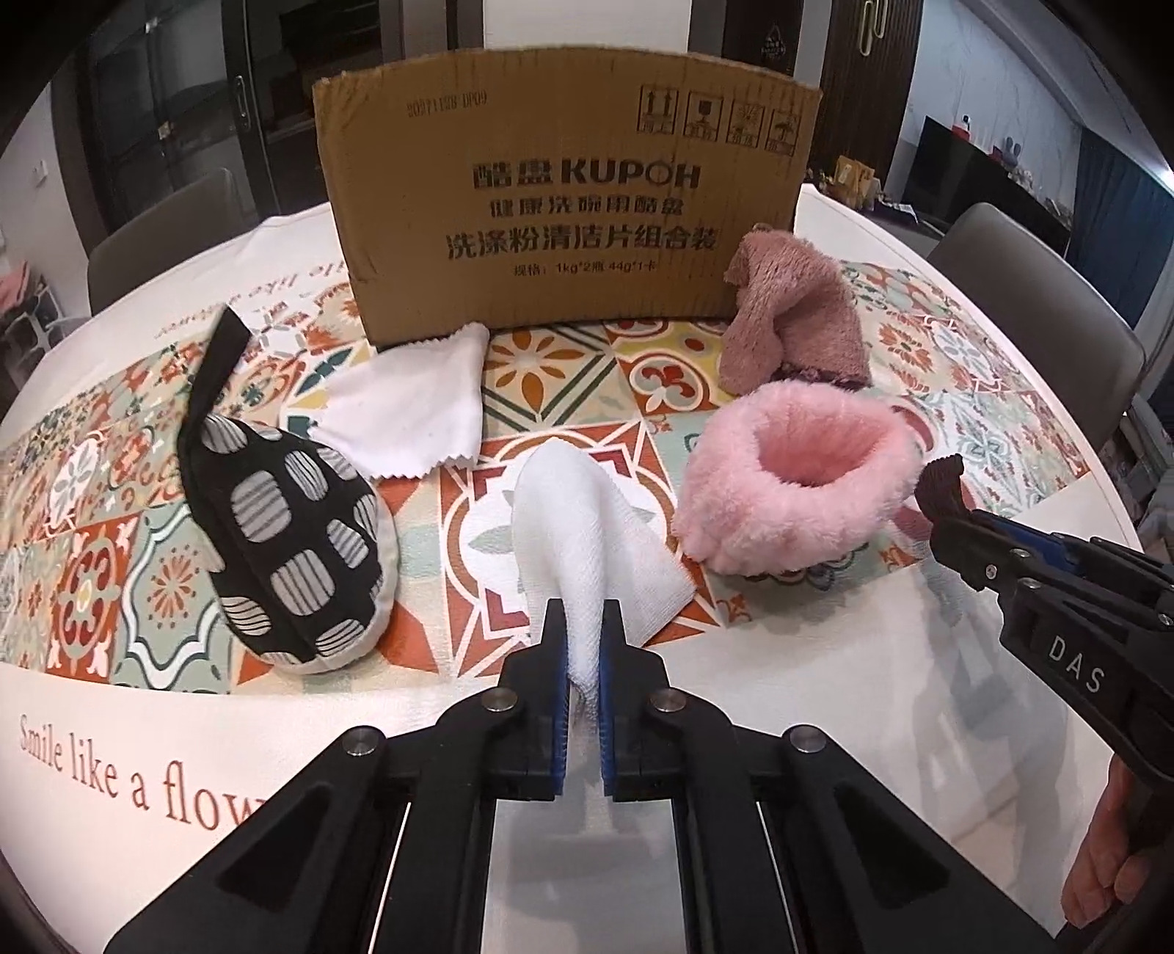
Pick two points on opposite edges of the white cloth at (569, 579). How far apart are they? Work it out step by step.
True size: about 4.8 cm
Opposite edges: (528, 613), (642, 521)
Size in pixels = sqrt((642 - 528)^2 + (613 - 521)^2) = 146 px
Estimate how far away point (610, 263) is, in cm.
20.4
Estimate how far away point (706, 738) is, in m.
0.065
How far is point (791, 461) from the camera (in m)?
0.142
